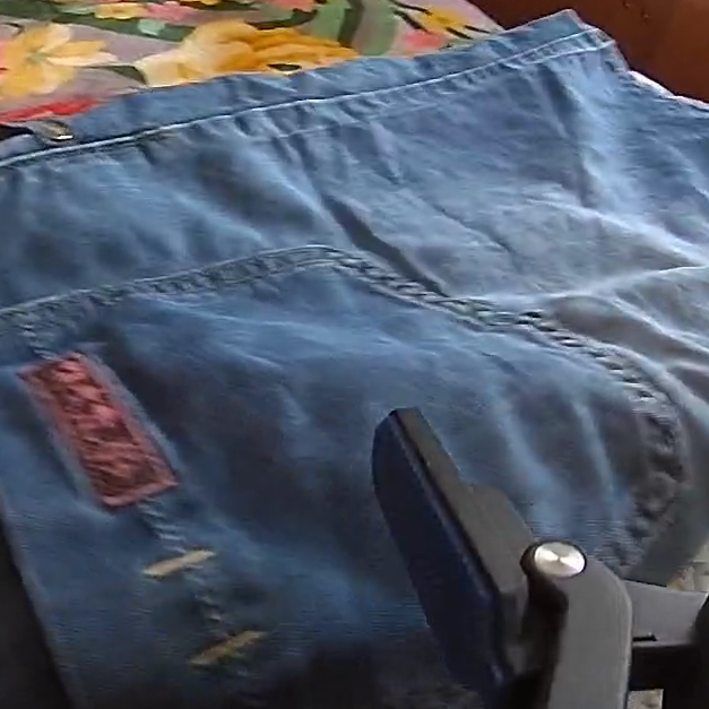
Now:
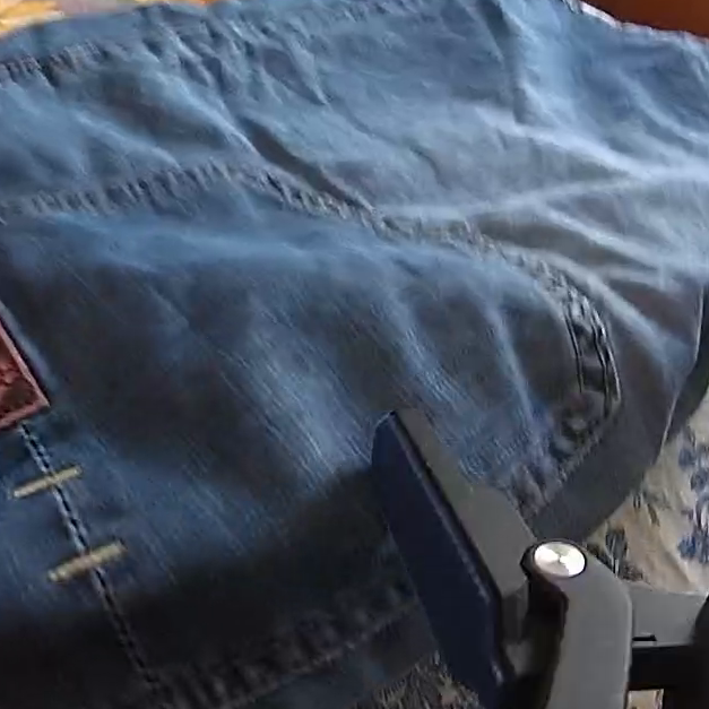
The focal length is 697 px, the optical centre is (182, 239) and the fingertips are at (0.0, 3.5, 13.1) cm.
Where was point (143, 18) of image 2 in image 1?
[228, 92]
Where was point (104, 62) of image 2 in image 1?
[197, 139]
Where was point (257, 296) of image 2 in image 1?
[374, 394]
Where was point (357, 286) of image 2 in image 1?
[463, 384]
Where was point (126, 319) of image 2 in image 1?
[254, 412]
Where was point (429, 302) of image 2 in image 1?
[526, 398]
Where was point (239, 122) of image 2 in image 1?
[325, 203]
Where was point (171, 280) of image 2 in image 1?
[294, 377]
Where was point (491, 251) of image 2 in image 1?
[569, 342]
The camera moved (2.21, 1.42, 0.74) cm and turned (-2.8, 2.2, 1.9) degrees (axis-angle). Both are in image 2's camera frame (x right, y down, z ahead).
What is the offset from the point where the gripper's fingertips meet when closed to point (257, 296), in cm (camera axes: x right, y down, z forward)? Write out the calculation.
Same point in image 1: (374, 394)
Lens distortion: too large to triangulate
Depth ≈ 13.9 cm
Right of the camera = (x - centre x) * depth / focal length = (257 - 182) * 13.9 / 697 = 1.5 cm
Down from the camera = (y - centre y) * depth / focal length = (296 - 239) * 13.9 / 697 = 1.1 cm
Offset = (right, down, depth) - fingertips = (1.5, 1.1, 13.9) - (0.0, 3.5, 13.1) = (1.5, -2.4, 0.8) cm
Between the fingers? no
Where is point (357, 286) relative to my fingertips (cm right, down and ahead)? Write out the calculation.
Same point in image 1: (463, 384)
Lens distortion: too large to triangulate
Depth ≈ 14.2 cm
Right of the camera = (x - centre x) * depth / focal length = (357 - 182) * 14.2 / 697 = 3.6 cm
Down from the camera = (y - centre y) * depth / focal length = (286 - 239) * 14.2 / 697 = 1.0 cm
Offset = (right, down, depth) - fingertips = (3.6, 1.0, 14.2) - (0.0, 3.5, 13.1) = (3.6, -2.5, 1.1) cm
Between the fingers? no
